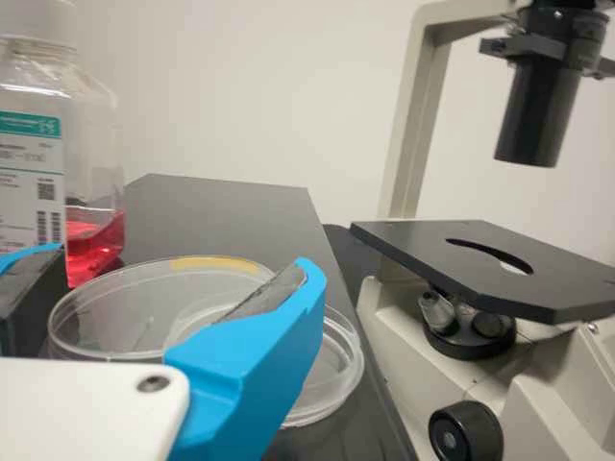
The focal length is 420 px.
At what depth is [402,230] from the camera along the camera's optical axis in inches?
18.43

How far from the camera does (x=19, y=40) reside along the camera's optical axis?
0.823ft

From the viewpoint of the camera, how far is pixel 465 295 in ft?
0.997

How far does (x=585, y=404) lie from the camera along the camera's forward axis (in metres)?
0.290

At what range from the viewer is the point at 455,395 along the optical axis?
0.374 metres

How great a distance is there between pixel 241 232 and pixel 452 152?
0.895m

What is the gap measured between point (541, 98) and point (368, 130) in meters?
0.876

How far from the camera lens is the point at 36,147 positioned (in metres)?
0.249

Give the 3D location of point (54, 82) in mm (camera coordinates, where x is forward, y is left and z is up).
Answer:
(249, 147, 88)

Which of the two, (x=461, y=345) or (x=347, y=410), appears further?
(x=461, y=345)

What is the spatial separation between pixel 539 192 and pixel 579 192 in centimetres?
11.1

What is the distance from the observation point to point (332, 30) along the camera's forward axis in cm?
110.8

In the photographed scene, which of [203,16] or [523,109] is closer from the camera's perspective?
[523,109]

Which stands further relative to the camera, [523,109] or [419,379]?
[419,379]

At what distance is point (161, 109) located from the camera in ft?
3.701

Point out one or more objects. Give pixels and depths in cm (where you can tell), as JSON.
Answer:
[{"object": "dish", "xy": [332, 360]}, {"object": "flask", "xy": [58, 144], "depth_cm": 24.8}, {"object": "lid", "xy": [135, 303]}]

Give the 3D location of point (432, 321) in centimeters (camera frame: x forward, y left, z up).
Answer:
(39.8, -12.3, -8.5)

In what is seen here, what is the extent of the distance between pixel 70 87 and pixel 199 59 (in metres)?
0.927
